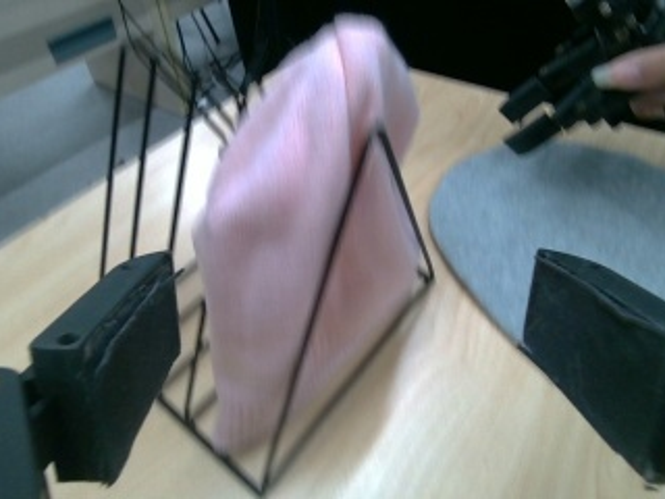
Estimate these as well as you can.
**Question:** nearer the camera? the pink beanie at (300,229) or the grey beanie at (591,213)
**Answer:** The pink beanie

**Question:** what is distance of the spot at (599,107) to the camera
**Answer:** 13.8 in

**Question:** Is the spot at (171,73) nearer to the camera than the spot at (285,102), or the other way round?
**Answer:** The spot at (285,102)

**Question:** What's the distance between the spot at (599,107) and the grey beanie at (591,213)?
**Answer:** 3.4 in

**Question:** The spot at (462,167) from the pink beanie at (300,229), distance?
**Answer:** 11.9 in

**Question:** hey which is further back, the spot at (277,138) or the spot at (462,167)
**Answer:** The spot at (462,167)

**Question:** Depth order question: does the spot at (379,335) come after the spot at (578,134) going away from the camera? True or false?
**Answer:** False

